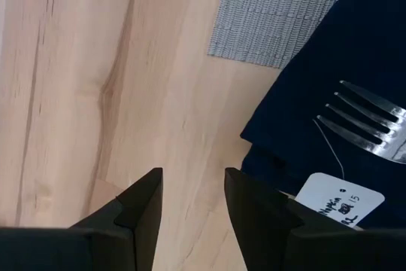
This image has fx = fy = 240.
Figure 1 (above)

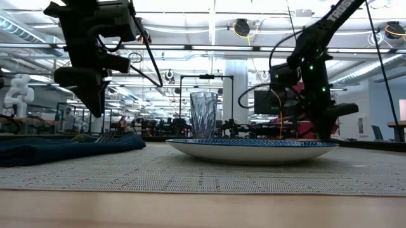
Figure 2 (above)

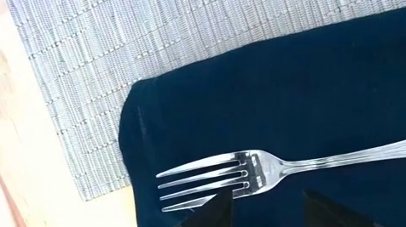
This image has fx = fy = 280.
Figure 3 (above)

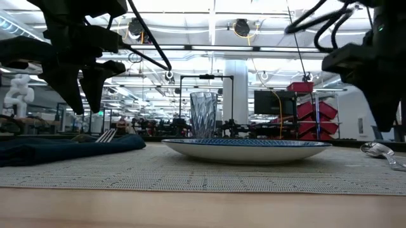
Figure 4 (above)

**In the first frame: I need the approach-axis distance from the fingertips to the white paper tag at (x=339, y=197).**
19 mm.

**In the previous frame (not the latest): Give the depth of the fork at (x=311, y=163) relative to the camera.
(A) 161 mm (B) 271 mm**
(A)

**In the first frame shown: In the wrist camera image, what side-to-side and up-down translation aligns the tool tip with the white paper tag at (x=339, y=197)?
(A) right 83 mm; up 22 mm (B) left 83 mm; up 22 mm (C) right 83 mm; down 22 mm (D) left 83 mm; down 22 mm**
(C)

